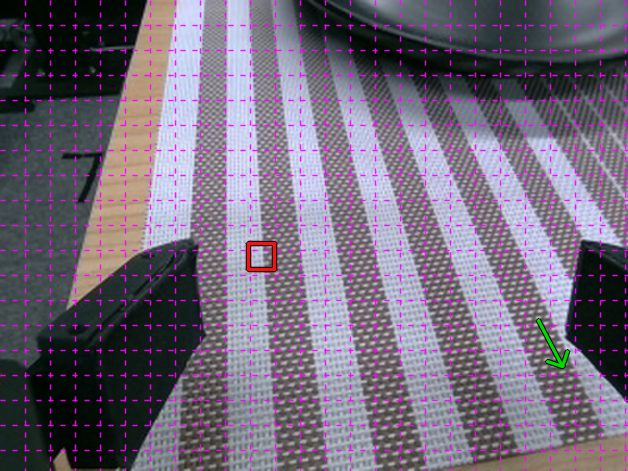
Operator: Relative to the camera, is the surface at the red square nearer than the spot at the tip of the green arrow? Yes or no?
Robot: no
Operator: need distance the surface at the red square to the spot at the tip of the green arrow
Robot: 9.1 centimeters
